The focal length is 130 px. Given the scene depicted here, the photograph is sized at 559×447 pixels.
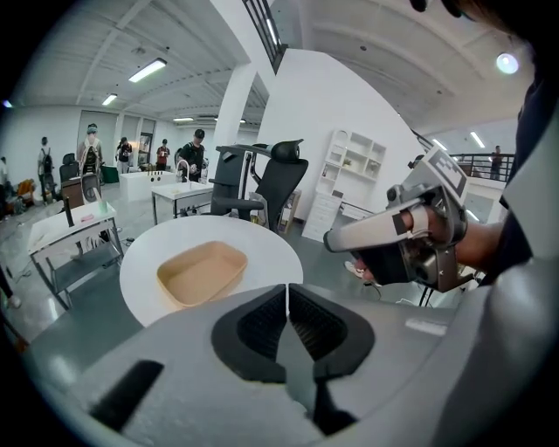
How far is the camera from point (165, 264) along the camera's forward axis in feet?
0.633

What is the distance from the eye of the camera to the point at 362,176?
6.850ft

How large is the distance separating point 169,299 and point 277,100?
10.147 ft

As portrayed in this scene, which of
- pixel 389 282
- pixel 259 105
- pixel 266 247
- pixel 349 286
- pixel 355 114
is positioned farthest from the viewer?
pixel 259 105

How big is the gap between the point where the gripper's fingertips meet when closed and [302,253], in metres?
1.647

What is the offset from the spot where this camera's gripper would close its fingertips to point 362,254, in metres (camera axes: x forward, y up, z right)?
(0.004, 0.022, 0.069)

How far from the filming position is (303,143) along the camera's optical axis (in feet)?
7.091

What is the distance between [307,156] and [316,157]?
15.8 cm

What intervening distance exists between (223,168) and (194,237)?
101.8cm

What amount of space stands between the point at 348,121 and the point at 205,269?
9.352 feet

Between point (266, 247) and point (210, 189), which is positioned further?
point (210, 189)

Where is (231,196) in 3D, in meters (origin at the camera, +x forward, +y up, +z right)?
(1.166, 0.238, -0.479)

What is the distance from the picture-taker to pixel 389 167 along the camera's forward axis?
1928 millimetres

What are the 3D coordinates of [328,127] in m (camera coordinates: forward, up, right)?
(1.981, 1.707, 0.823)

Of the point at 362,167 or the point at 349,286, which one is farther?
the point at 362,167

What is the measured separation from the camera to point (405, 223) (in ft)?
0.289

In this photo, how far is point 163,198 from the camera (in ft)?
3.892

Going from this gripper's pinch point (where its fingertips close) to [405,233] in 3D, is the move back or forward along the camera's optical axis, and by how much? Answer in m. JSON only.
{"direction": "back", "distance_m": 0.024}

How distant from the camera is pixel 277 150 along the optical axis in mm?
979

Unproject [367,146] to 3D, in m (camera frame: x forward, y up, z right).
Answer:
(1.938, 1.374, 1.520)

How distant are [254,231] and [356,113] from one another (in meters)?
2.807

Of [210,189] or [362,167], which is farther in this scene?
[362,167]

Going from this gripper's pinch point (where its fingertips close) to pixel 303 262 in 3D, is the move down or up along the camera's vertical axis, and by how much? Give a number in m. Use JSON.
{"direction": "down", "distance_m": 0.428}

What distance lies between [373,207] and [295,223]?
1.533m

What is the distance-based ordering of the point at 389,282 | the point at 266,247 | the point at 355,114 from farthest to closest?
the point at 355,114 → the point at 266,247 → the point at 389,282

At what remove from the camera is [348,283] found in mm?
1328

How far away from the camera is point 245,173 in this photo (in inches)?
45.82
